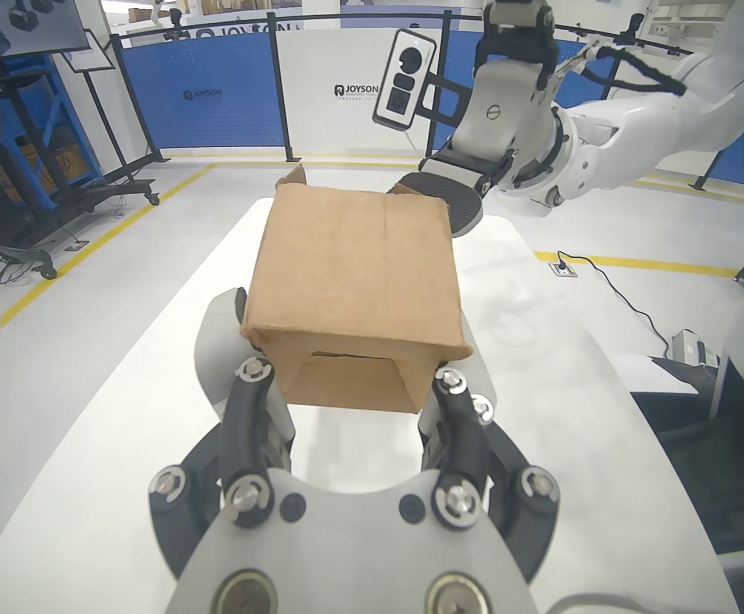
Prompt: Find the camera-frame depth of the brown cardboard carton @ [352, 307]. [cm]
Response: ~9.9 centimeters

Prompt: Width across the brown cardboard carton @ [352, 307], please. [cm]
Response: ~7.7 centimeters

